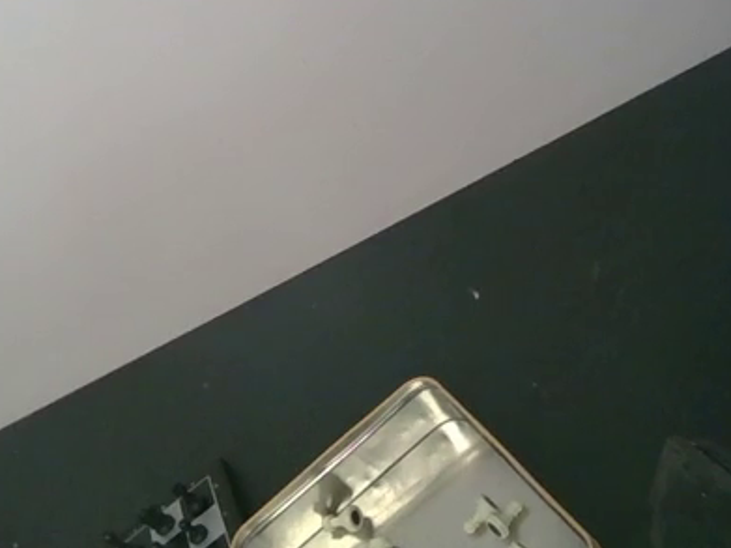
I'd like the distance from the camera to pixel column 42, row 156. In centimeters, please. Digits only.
69.6
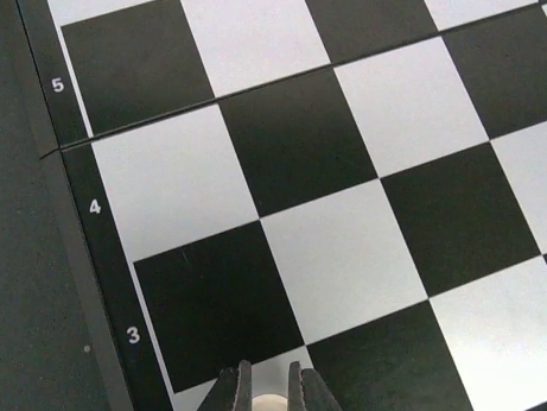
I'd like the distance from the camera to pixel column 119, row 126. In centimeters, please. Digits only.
11.5
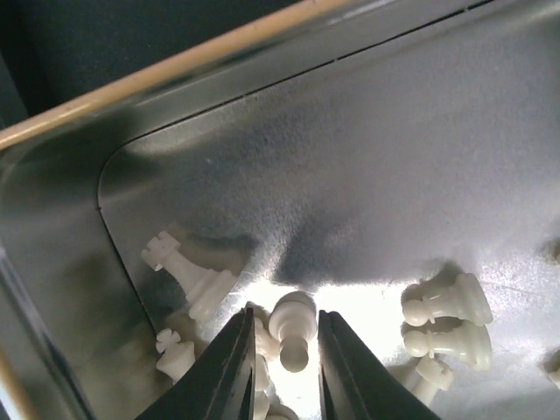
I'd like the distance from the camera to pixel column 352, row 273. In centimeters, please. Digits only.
11.2
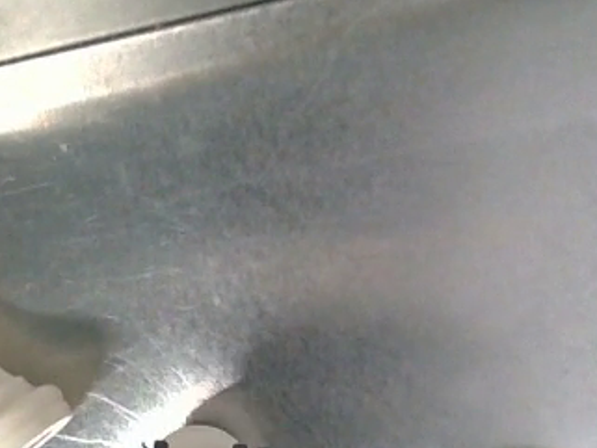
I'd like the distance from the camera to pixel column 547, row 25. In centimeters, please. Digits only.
10.4
